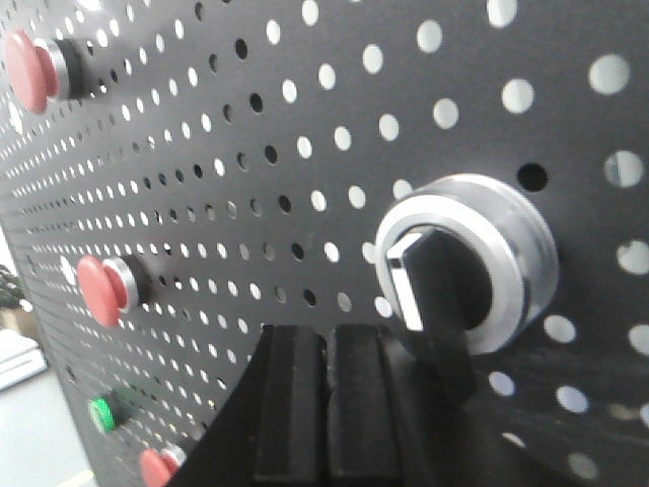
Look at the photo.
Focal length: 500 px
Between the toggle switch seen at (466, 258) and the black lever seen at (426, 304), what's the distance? It comes to 1.3 centimeters.
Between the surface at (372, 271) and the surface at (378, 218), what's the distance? It comes to 1.7 centimeters.
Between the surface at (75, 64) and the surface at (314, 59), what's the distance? It comes to 17.0 centimeters.
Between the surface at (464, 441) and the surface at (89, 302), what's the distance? It comes to 26.1 centimeters.
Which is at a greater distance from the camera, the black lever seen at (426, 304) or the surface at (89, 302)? It would be the surface at (89, 302).
